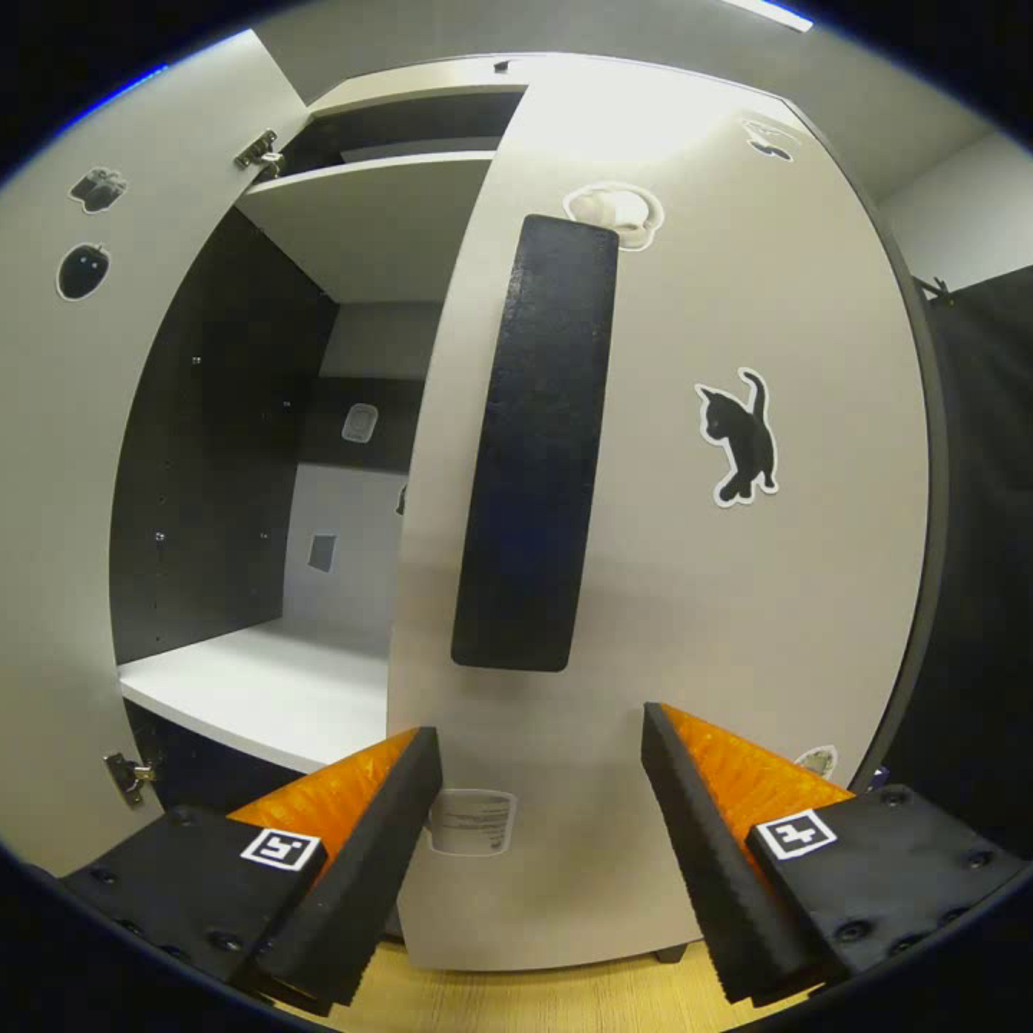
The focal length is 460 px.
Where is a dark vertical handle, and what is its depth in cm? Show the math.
Position in the image: (545, 396)
Endpoints: (481, 437), (598, 453)
Size in the image = √((598 - 481)² + (453 - 437)²) = 118 px
Actual size ≈ 3.7 cm
Depth = focal length × actual size / size in the image = 460 × 3.7 / 118 = 14.4 cm
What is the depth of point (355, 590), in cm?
49.6
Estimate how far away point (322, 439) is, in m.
0.489
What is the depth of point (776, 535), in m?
0.166
